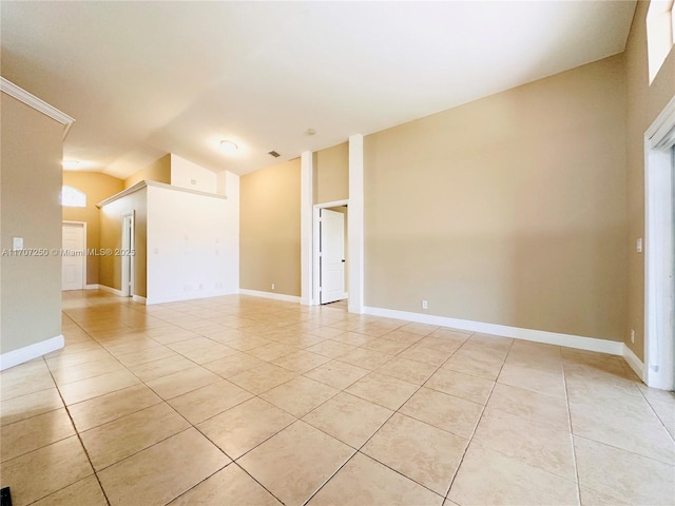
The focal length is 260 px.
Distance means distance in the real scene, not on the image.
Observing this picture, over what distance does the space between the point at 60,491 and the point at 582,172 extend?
4.89 m

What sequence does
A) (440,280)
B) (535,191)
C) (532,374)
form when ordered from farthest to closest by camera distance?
(440,280)
(535,191)
(532,374)

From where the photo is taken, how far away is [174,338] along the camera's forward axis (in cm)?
342

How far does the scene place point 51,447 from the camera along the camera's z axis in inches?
58.4

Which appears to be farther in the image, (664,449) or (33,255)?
(33,255)

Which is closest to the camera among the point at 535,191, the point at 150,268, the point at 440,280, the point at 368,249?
the point at 535,191

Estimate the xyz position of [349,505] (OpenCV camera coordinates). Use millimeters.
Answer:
(52, 1077, 1126)

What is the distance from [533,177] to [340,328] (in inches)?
127

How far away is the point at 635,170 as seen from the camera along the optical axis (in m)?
2.56

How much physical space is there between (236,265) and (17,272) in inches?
189

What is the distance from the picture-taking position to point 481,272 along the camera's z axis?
12.1 ft

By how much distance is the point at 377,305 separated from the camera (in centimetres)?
472

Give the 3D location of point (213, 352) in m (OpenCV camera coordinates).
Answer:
(-1.37, 1.10, 2.93)

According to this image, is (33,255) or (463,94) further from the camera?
(463,94)

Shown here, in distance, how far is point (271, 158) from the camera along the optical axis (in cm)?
622

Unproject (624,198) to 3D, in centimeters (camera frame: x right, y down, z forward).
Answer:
(308, -58, 283)

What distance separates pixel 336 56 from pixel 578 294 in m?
4.02

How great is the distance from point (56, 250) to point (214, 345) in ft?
6.96

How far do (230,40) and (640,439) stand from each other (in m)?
4.93

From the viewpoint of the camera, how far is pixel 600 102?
294 centimetres

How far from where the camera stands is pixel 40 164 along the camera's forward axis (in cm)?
287

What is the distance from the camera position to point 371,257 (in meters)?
4.79
